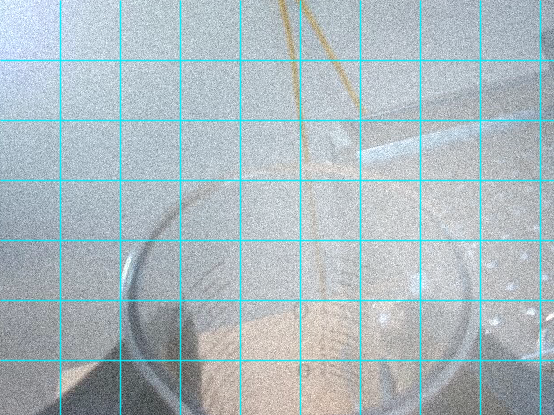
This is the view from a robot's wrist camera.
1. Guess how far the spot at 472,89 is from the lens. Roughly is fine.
about 0.45 meters
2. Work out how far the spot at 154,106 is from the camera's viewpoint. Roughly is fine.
about 1.04 meters
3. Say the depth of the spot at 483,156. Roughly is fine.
about 0.37 meters
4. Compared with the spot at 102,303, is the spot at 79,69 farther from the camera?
no
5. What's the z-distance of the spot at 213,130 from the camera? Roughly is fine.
about 1.07 meters
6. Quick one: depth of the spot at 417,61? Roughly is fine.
about 1.08 meters
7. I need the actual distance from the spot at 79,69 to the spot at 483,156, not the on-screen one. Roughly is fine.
about 0.82 meters
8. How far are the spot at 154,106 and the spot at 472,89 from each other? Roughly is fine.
about 0.71 meters
